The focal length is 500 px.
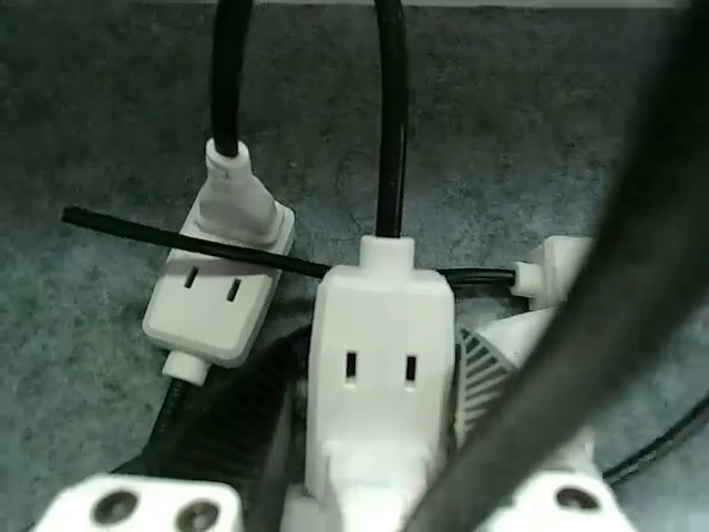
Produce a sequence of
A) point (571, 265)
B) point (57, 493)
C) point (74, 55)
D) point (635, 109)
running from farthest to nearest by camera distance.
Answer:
point (635, 109) > point (74, 55) > point (571, 265) > point (57, 493)

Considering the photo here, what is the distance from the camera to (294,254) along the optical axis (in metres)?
0.166

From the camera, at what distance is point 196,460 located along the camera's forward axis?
8.3 cm

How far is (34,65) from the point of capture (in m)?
0.179

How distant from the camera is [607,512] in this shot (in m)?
0.071

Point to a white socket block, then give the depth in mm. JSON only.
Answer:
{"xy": [383, 333], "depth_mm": 106}

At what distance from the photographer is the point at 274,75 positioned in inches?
7.60

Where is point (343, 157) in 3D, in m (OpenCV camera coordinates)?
(-0.004, -0.040, 0.184)

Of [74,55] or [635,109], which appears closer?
[74,55]

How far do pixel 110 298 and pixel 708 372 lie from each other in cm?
19.7

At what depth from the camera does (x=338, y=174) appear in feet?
0.592

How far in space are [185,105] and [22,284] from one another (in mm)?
81

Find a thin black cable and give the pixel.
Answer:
(167, 238)

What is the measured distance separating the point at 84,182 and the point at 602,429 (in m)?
0.183

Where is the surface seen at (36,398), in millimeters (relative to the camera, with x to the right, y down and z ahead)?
(-88, 36, 138)

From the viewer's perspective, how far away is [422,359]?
10.6cm

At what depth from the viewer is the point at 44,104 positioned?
0.173m

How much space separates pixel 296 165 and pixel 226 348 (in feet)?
0.247

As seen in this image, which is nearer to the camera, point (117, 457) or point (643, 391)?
point (117, 457)
